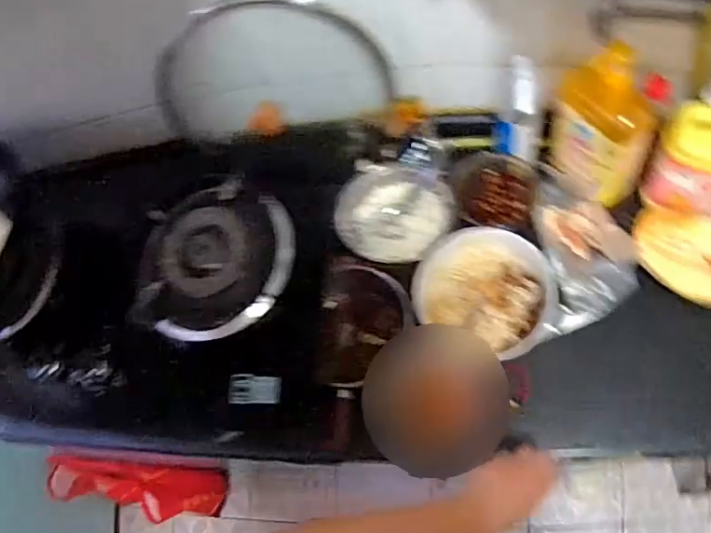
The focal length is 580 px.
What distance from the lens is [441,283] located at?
722mm

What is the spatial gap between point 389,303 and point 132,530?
3.964 feet

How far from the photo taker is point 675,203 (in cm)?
66.9

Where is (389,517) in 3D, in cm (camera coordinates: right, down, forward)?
(2.6, 21.0, 45.1)

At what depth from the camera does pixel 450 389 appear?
65.3 centimetres

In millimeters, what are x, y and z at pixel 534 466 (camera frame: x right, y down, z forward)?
(183, 204, 543)

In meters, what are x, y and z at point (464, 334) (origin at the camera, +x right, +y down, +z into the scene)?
(0.131, 0.081, 0.680)

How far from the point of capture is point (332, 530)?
0.420 metres

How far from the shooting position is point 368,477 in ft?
4.655

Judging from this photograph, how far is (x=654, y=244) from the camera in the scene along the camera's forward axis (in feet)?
2.259

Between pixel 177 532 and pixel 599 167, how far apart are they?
4.672 ft

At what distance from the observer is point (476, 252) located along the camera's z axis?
2.420 ft

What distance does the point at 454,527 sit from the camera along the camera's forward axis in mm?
471

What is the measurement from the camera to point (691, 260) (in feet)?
2.192

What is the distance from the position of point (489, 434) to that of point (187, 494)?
852 millimetres
